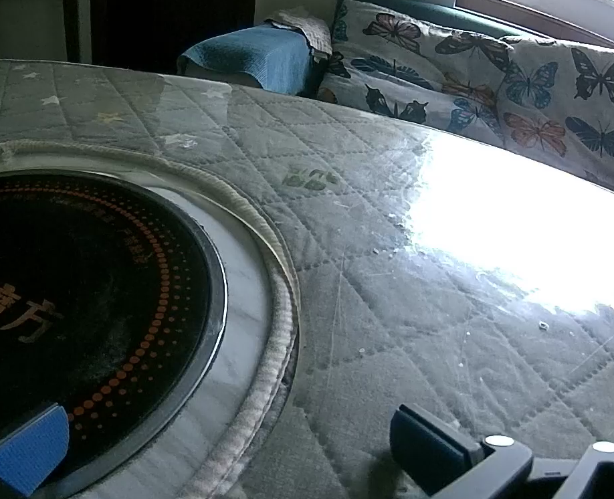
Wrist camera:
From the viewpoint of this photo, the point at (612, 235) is 31.9 centimeters away.
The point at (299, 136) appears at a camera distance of 35.9 centimeters.
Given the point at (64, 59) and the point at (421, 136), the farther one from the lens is the point at (64, 59).
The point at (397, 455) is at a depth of 13.1 centimeters.
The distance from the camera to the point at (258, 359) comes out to 17.7 centimeters.
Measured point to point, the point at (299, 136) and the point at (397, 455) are 26.9 centimeters apart.
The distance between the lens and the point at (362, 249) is 24.4 centimeters.
